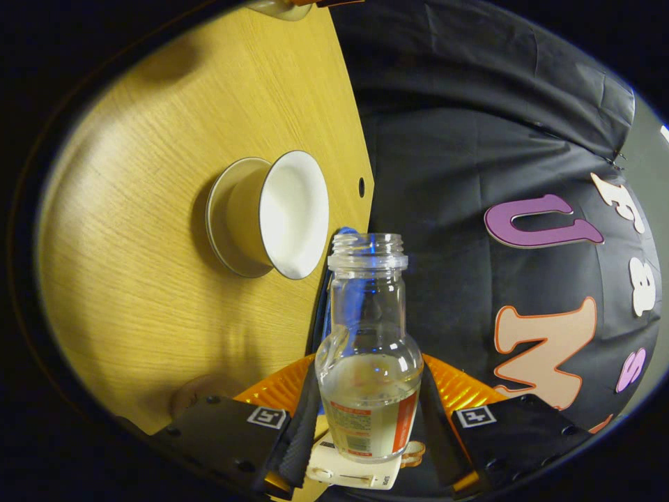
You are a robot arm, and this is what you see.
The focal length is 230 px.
**what is distance between the spot at (531, 264) and the spot at (231, 382)
In cm, please. Format: JSON**
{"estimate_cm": 64.6}

**Using depth, how far is the spot at (487, 380) from the spot at (302, 408)? In cm, please. Format: JSON**
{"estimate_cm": 49.4}

**Please report the distance between the lens and the spot at (302, 408). In cm, please. Format: JSON**
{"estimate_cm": 7.3}

**Estimate depth: the spot at (231, 382). In cm, please. Format: JSON**
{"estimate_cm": 17.1}

**Work out how far the spot at (531, 264) is from the camera's viewpoint. In cm, please. Format: JSON**
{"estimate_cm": 39.5}

**How far away does the spot at (343, 413) sit from the point where this was shot? In cm, please. Format: JSON**
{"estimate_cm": 8.5}

**Compare the spot at (329, 394) with the spot at (196, 169): which one is closer to the camera? Format: JSON**
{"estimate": "spot at (329, 394)"}

